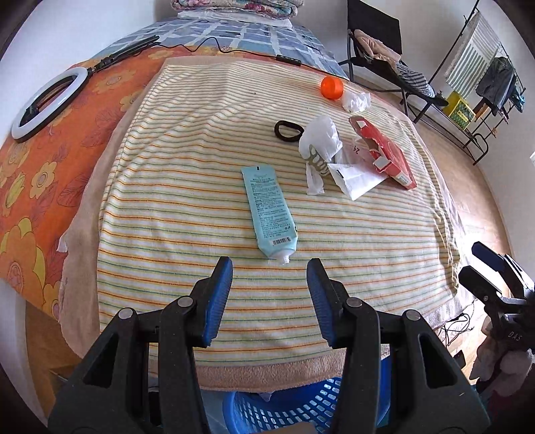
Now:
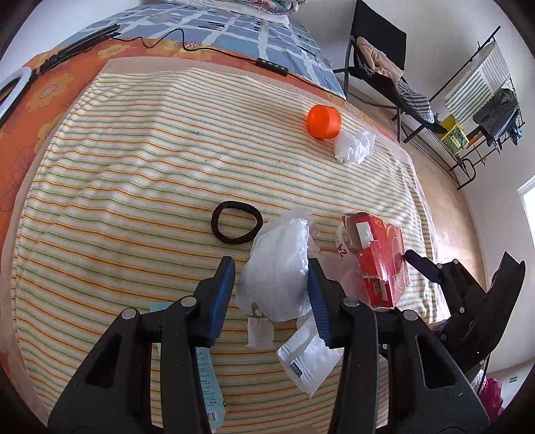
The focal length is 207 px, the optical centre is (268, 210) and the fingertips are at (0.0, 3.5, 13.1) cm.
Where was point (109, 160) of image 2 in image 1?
[199, 105]
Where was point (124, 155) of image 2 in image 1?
[211, 102]
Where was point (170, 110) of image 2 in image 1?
[233, 82]
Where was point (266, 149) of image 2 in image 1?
[298, 102]
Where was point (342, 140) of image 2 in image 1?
[346, 96]
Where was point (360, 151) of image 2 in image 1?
[360, 102]
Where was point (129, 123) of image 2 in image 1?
[207, 88]
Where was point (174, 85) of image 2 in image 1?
[230, 70]
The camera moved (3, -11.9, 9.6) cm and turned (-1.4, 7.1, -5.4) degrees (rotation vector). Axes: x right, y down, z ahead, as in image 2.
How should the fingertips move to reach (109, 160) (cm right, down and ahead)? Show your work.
In image 1: (199, 105)
Lens distortion: too large to triangulate
Depth by eye ~ 13.8 cm
Right of the camera ~ -14.0 cm
Down from the camera ~ -4.4 cm
Offset = (right, down, depth) - fingertips = (-14.0, -4.4, 13.8) - (0.0, 3.5, 13.1) = (-14.0, -7.9, 0.7) cm
If I closed now, would that point be between the fingertips? no
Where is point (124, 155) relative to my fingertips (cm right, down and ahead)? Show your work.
In image 1: (211, 102)
Lens distortion: too large to triangulate
Depth by eye ~ 14.5 cm
Right of the camera ~ -12.6 cm
Down from the camera ~ -4.8 cm
Offset = (right, down, depth) - fingertips = (-12.6, -4.8, 14.5) - (0.0, 3.5, 13.1) = (-12.6, -8.3, 1.4) cm
If I closed now, would that point be between the fingertips? no
